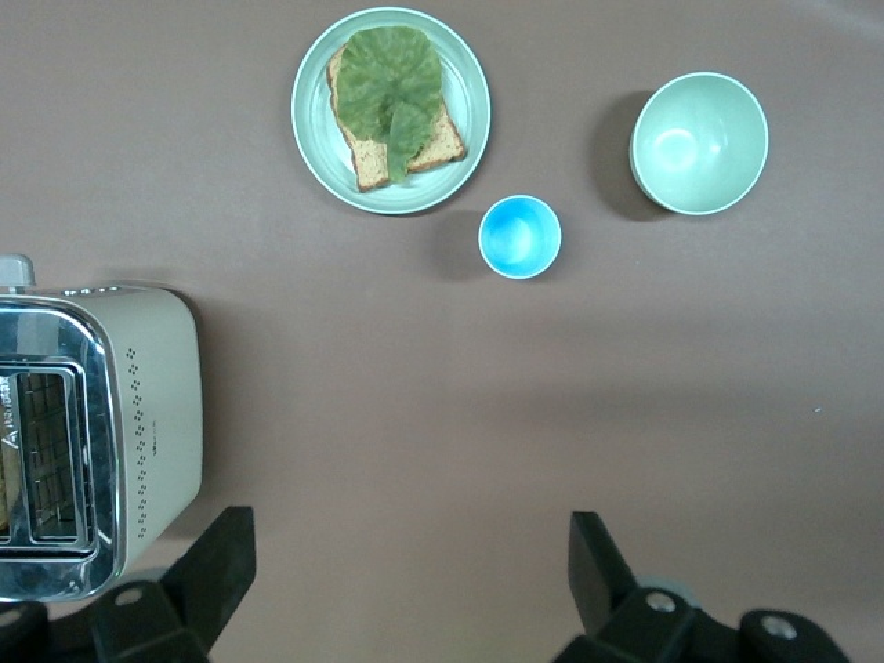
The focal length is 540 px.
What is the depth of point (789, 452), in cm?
62.6
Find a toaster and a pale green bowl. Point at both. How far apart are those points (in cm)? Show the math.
Toaster: at (154, 416), depth: about 47.3 cm
Pale green bowl: at (699, 142), depth: about 55.6 cm
Offset in the image plane: about 59.2 cm
Depth offset = 55.6 - 47.3 = 8.3 cm
Distance = sqrt(offset in the image plane^2 + depth offset^2) = sqrt(59.2^2 + 8.3^2) = 59.8 cm
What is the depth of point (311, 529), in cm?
62.1
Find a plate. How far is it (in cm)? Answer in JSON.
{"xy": [311, 111], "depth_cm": 53.8}
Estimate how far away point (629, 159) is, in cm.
57.1
